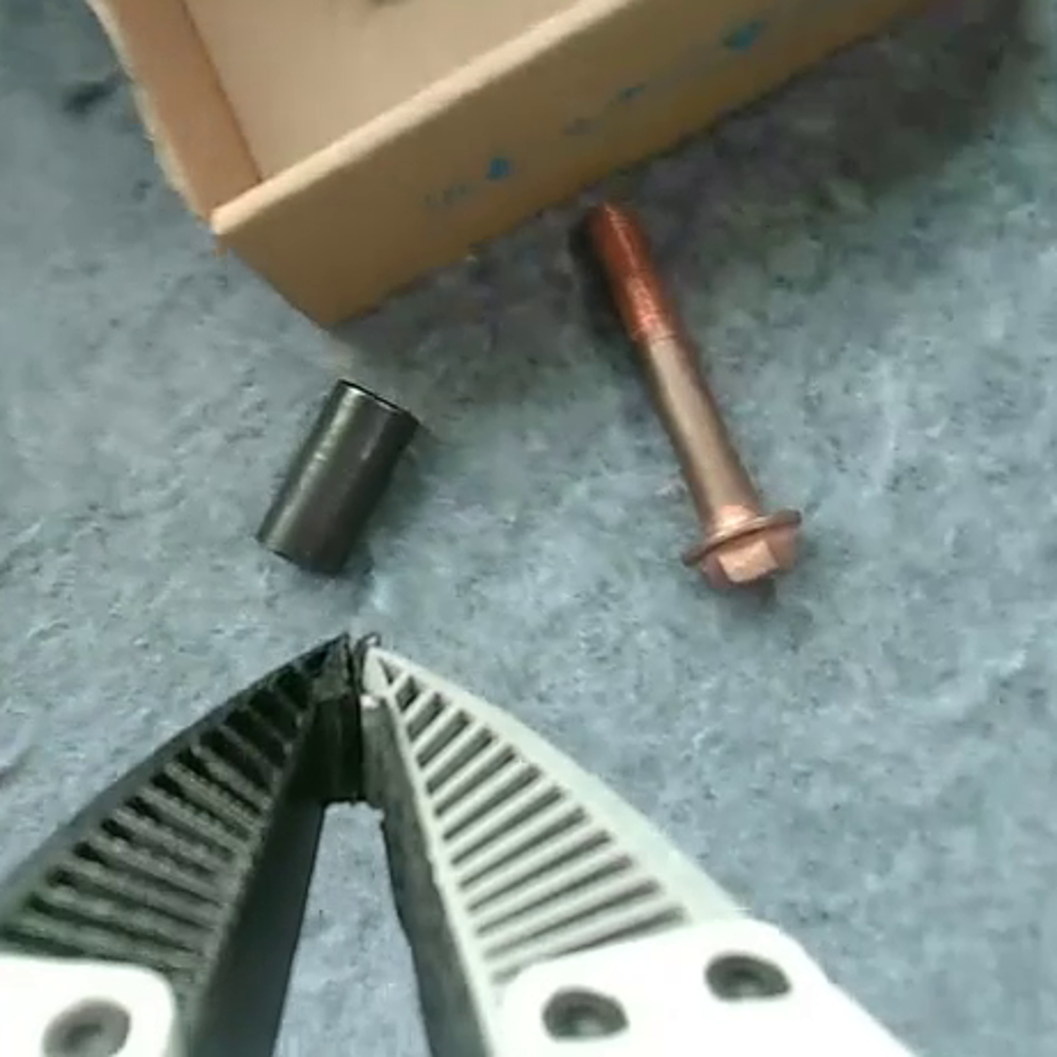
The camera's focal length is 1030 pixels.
The physical length of the loose black sleeve comes to roughly 3 centimetres.
Width-wise, the loose black sleeve comes in at 2 centimetres.
The Euclidean distance from the bare copper bolt located at (x=683, y=403) to the loose black sleeve located at (x=338, y=476) measures 6 centimetres.
